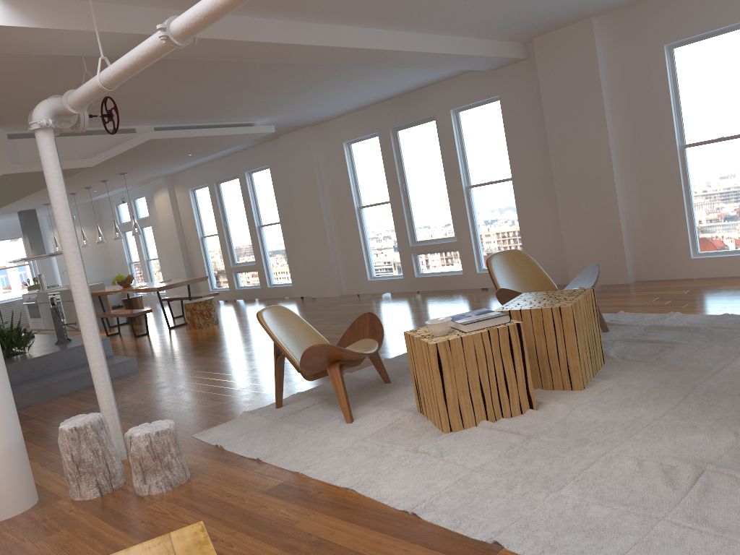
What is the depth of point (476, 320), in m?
3.706
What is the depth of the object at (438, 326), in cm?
362.7
